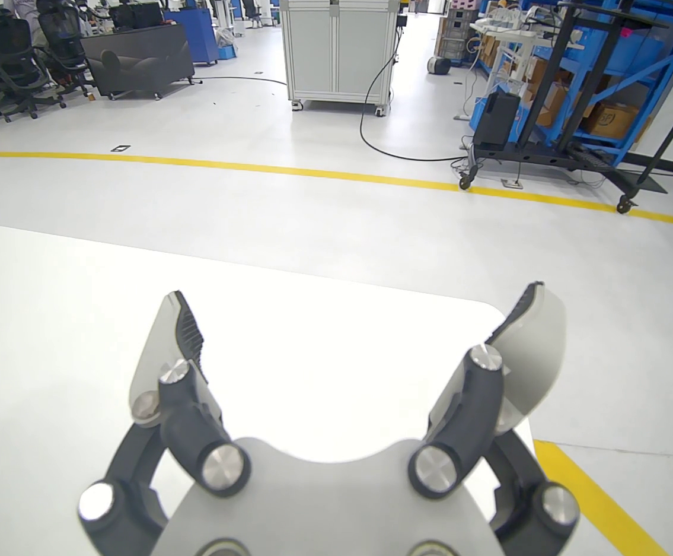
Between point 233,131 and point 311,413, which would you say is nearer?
point 311,413

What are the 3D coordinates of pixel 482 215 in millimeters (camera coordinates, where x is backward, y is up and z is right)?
(-1513, 343, 799)

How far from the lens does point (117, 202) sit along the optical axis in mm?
1608

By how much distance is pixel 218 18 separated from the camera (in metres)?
3.839

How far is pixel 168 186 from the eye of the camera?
171.2 centimetres

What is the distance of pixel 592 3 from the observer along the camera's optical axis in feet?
4.984

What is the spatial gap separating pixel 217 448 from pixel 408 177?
75.49 inches

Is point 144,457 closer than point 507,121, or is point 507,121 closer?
point 144,457

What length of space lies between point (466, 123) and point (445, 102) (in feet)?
1.987

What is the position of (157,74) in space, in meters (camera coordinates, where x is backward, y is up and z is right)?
(-2.689, 2.026, -1.794)

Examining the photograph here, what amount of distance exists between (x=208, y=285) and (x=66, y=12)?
4608 millimetres

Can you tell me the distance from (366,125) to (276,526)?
2720 mm

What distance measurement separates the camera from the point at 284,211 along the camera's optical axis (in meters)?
1.533

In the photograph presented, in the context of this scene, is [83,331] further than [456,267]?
No

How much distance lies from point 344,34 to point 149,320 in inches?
106.53

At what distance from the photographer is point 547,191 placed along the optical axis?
5.547 feet

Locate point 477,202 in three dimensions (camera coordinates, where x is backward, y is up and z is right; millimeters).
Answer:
(-1592, 433, 810)

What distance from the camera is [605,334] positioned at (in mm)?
997

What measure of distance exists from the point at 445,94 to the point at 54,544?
12.928ft

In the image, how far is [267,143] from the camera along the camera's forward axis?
212.1 centimetres

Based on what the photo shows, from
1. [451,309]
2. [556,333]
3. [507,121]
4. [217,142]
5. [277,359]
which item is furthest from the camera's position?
[217,142]

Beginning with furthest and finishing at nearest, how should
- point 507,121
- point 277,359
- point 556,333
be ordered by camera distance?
point 507,121, point 277,359, point 556,333

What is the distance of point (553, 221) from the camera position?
4.847 ft
